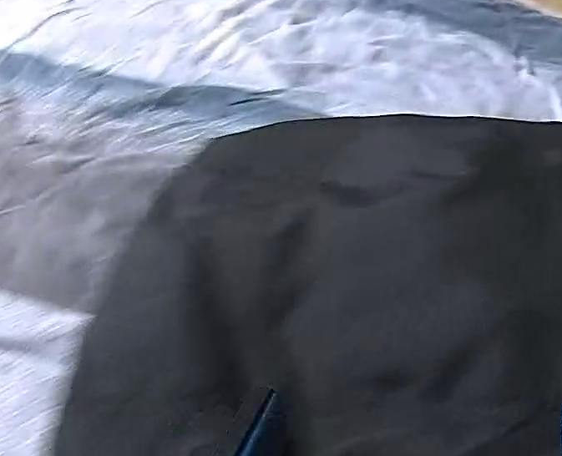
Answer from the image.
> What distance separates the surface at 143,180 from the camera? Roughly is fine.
0.38 m
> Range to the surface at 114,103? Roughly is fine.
0.43 m
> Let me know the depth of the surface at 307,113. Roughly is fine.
0.47 m
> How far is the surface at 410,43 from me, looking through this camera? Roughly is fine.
0.63 m
